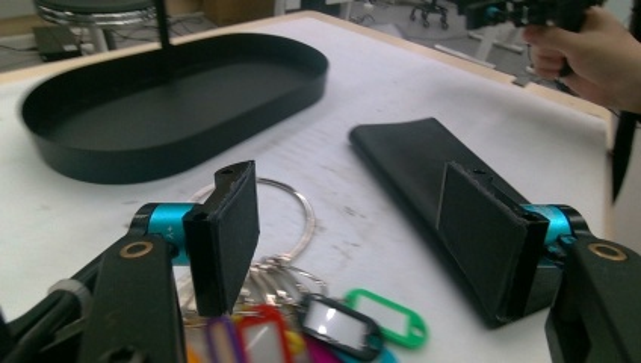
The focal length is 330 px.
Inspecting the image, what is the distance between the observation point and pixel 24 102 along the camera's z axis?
0.794ft

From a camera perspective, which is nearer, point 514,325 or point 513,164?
point 514,325

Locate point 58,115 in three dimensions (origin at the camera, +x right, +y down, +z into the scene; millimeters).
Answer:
(-225, -56, 278)

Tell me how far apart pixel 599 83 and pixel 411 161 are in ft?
0.806

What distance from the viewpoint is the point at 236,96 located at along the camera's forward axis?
0.351 metres

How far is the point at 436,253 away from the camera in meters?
0.220

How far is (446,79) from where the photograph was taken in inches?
18.22

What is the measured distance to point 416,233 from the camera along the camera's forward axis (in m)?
0.231

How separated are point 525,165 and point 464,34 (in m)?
3.374

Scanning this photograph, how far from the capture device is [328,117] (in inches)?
13.38

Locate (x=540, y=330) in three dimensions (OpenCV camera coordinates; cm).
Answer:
(12.6, 8.5, 18.6)

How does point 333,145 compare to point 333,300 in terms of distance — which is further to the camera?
point 333,145

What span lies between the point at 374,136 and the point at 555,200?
6.50 inches

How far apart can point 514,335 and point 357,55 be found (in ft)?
1.367

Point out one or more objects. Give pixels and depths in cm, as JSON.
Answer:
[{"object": "tags", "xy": [333, 321], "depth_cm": 16.1}]

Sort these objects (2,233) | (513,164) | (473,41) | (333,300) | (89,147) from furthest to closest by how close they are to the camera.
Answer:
(473,41) > (513,164) > (89,147) > (2,233) > (333,300)

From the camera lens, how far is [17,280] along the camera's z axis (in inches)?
6.75

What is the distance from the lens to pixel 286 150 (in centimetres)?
28.7
